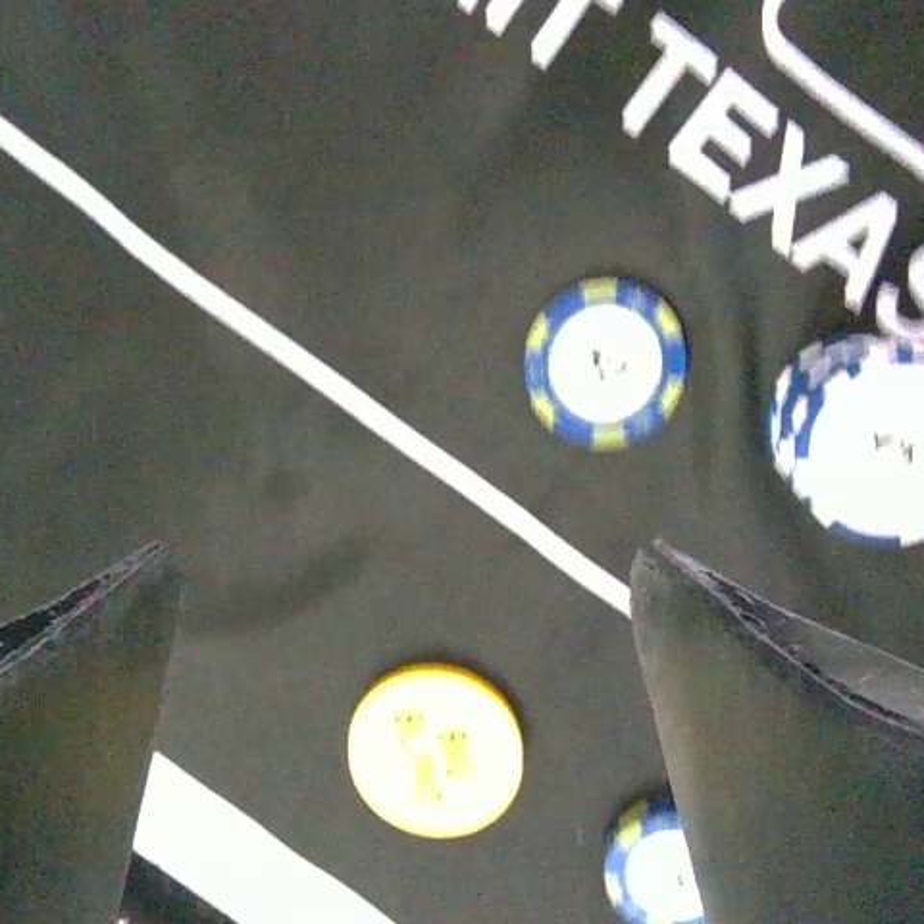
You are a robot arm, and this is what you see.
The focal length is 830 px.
Which way, rightward or leftward in the camera's view, must the yellow Big Blind disc be slid to knock into the blue-and-white chip near (890,443)? Answer: rightward
In a Cartesian frame with y pointing up over the image, would subtracting the y of the yellow Big Blind disc from the y of the blue-and-yellow poker chip near (607,355) give a positive or negative number? Answer: positive
Reading the scene left to right like a line of text, which comes first, the blue-and-white chip near (890,443) or the yellow Big Blind disc? Answer: the yellow Big Blind disc
On which side of the blue-and-yellow poker chip near (607,355), right or left as the camera sees it, should a brace go so it doesn't tip when the gripper pulls it sideways? Answer: left
